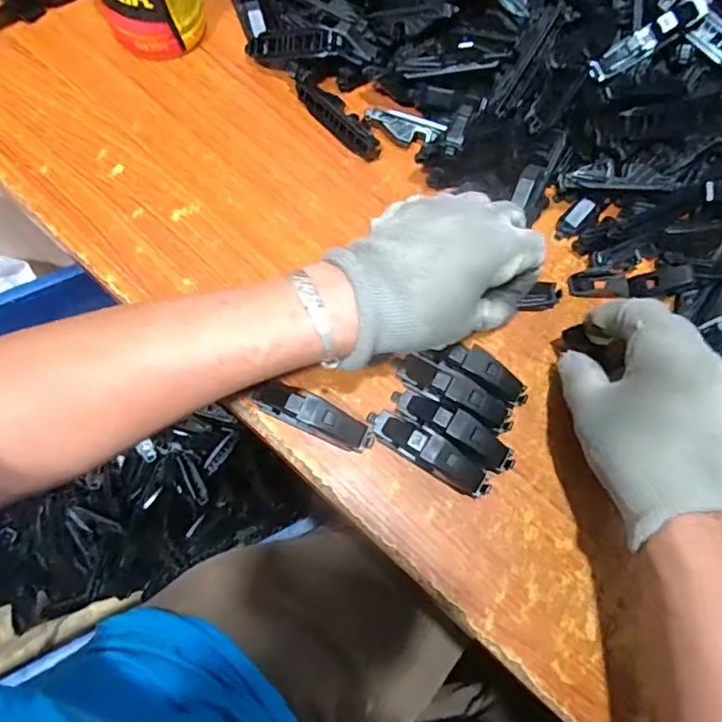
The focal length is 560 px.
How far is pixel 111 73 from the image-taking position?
423 millimetres

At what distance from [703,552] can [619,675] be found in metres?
0.110

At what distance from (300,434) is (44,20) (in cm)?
38.2

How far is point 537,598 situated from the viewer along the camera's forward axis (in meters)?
0.325

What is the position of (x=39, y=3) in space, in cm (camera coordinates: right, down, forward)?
(-24.5, -27.2, 42.6)

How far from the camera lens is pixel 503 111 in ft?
1.285

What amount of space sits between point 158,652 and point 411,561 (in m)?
0.189

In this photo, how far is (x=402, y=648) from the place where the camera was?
41.4cm

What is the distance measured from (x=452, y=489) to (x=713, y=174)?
28.9 centimetres

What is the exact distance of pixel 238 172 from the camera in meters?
0.405

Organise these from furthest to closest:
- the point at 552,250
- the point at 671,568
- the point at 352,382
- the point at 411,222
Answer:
the point at 552,250
the point at 352,382
the point at 411,222
the point at 671,568

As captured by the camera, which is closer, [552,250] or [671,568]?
[671,568]

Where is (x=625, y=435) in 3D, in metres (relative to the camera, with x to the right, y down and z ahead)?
(0.132, 0.037, 0.280)

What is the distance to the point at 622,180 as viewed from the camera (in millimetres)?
381

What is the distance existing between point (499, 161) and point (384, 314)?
18.2 centimetres

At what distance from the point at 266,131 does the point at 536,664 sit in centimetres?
39.4

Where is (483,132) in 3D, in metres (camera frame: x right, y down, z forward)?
(0.087, -0.162, 0.396)

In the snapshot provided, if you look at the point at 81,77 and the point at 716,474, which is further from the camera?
the point at 81,77

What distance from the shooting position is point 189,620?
1.309 ft

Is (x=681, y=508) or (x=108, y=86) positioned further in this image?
(x=108, y=86)

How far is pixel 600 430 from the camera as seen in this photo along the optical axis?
0.957 ft

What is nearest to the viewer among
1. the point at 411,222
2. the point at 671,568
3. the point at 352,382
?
the point at 671,568

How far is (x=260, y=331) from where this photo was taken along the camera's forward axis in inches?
11.03
